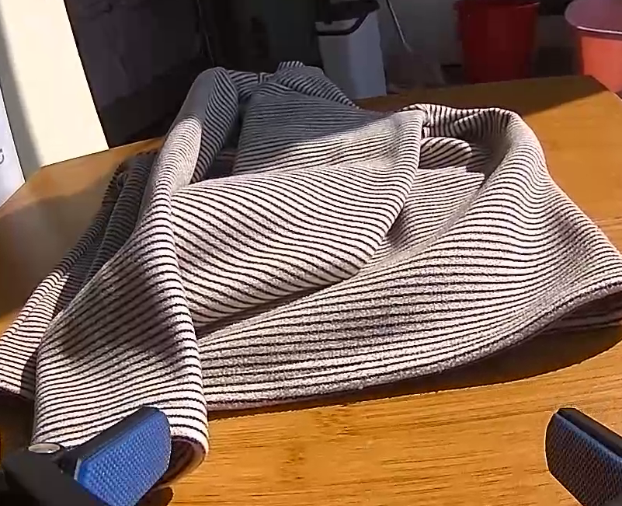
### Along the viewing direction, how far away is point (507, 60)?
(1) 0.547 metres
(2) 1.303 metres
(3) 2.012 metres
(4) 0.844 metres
3

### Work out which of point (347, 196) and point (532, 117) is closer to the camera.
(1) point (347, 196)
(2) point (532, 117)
1

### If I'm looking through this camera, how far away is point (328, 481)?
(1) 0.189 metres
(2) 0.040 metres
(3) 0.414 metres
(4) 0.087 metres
1

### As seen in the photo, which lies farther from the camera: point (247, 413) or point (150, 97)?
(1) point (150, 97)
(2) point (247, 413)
1

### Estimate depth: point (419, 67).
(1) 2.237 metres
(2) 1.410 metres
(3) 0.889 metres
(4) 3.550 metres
1

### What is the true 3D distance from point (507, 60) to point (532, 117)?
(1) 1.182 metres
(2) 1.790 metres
2

